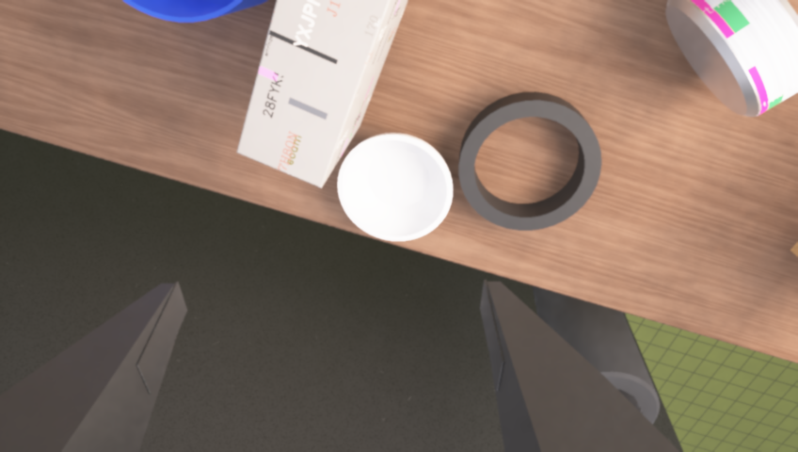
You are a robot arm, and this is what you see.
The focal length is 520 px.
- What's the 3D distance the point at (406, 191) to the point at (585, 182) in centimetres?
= 13.3
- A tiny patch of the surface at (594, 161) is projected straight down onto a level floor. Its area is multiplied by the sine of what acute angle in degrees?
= 90
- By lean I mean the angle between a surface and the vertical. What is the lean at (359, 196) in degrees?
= 44
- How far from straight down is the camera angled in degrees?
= 29
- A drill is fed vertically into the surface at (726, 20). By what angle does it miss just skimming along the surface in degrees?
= 52
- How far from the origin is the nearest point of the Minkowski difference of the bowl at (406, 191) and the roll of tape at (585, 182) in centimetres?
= 0.6
